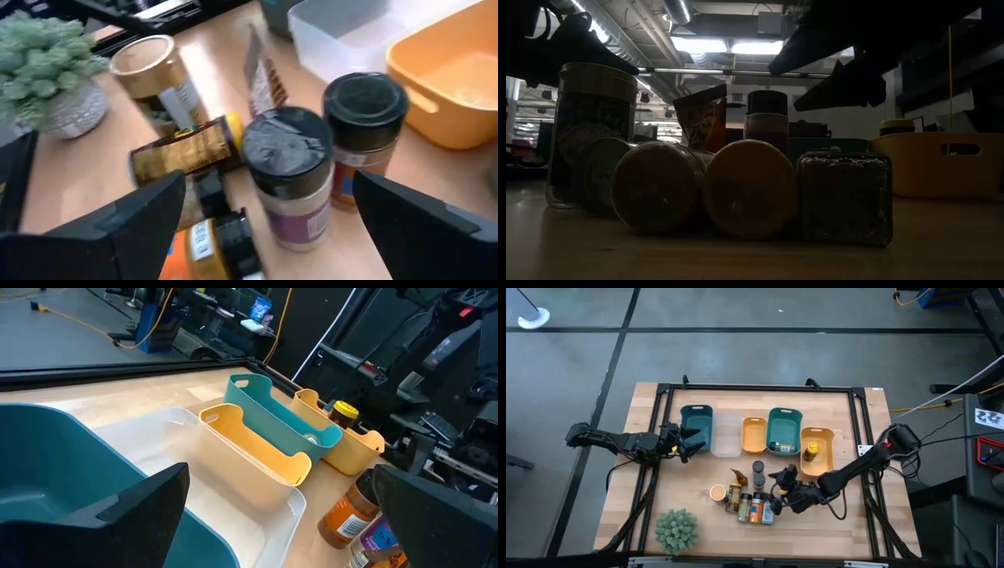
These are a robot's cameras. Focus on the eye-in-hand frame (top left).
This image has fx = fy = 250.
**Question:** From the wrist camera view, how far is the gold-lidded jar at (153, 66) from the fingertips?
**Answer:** approx. 14.5 cm

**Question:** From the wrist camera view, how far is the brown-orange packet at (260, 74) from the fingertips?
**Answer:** approx. 9.9 cm

